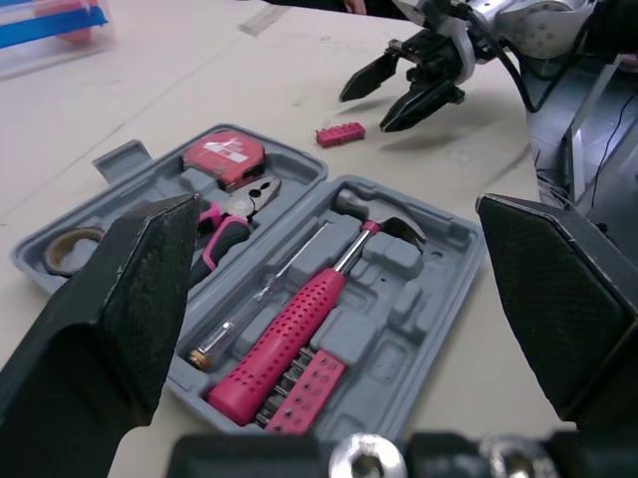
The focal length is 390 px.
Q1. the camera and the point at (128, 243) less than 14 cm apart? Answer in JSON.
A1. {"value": true}

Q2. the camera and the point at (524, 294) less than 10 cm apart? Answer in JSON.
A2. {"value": true}

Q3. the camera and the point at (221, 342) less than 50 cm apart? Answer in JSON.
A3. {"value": true}

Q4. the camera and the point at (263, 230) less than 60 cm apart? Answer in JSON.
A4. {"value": true}

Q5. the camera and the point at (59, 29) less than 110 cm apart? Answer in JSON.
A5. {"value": true}

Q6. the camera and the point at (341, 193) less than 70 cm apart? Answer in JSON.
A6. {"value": true}

